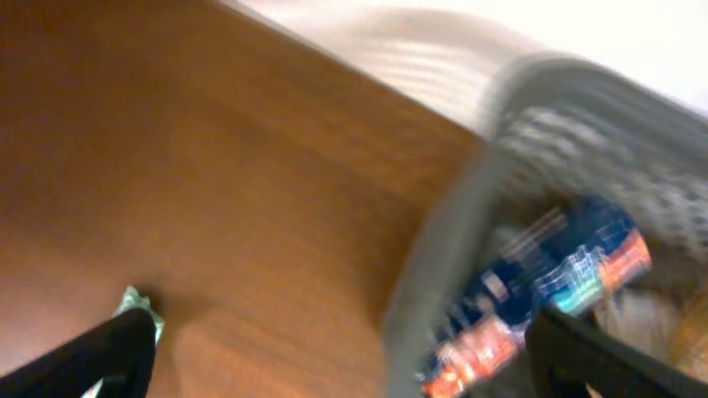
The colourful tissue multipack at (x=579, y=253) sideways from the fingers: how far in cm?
right by 21.6cm
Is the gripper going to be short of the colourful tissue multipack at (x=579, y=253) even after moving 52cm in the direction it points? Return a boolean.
false
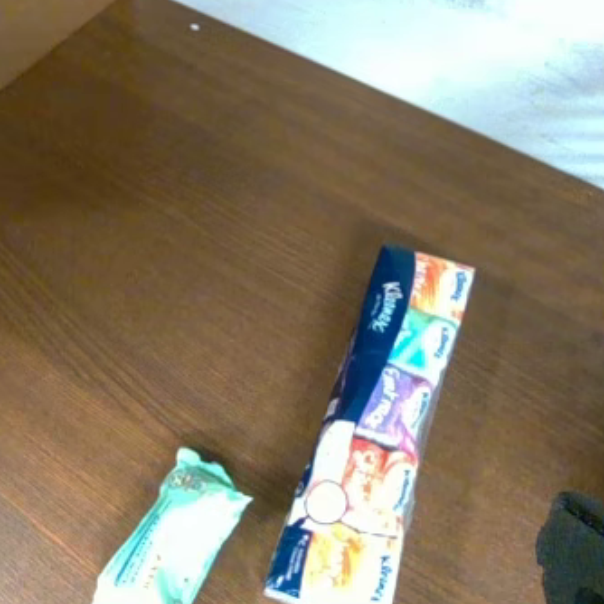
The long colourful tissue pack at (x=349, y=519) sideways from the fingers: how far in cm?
right by 5.7cm
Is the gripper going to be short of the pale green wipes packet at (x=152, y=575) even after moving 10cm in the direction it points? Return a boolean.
true
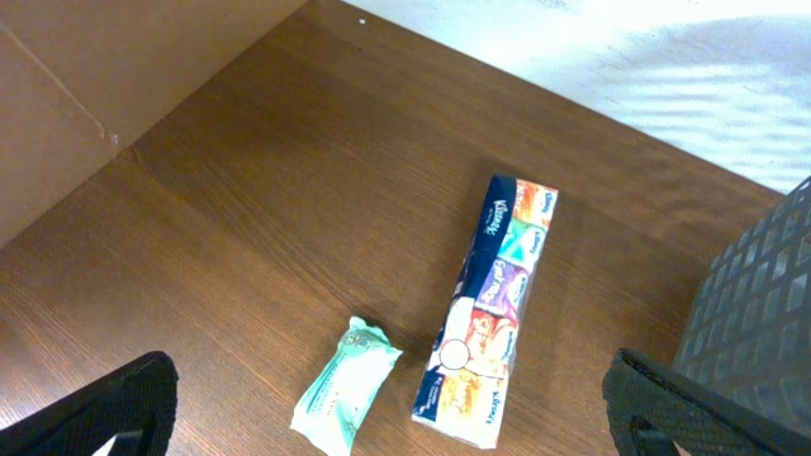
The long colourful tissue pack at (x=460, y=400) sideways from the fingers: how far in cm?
right by 4.6cm
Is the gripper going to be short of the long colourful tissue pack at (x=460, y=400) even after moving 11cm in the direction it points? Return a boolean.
true
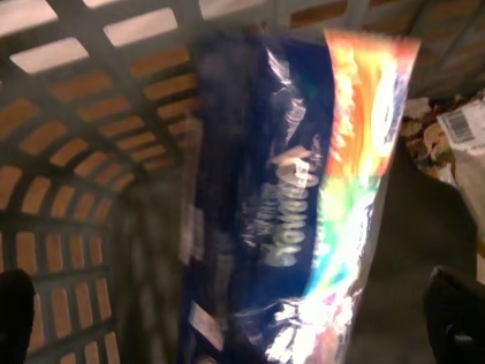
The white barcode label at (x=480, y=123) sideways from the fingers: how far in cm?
right by 16.6cm
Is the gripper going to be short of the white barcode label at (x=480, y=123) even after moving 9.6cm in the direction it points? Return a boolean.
true
